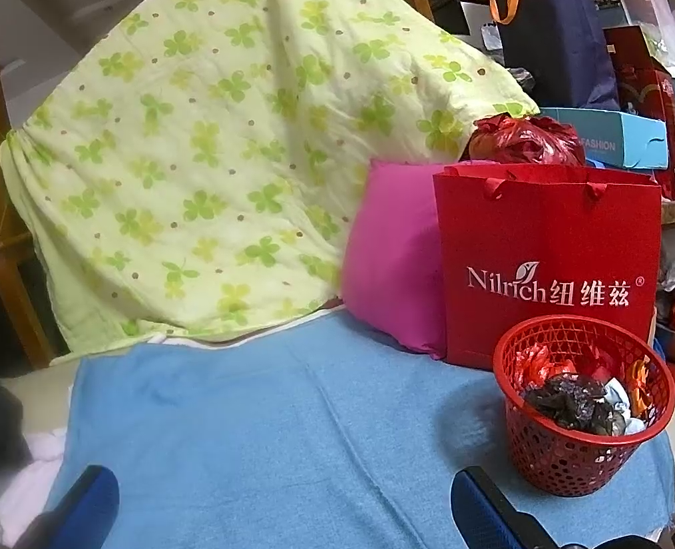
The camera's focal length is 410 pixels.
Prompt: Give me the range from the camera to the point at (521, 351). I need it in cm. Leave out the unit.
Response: 49.6

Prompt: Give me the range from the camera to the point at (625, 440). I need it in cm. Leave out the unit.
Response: 29.4

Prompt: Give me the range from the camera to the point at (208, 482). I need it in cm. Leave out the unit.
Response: 50.5

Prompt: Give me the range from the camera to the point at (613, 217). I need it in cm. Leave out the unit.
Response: 43.3

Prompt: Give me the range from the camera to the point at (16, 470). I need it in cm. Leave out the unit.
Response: 57.0

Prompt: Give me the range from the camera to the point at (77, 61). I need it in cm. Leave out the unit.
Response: 310.4

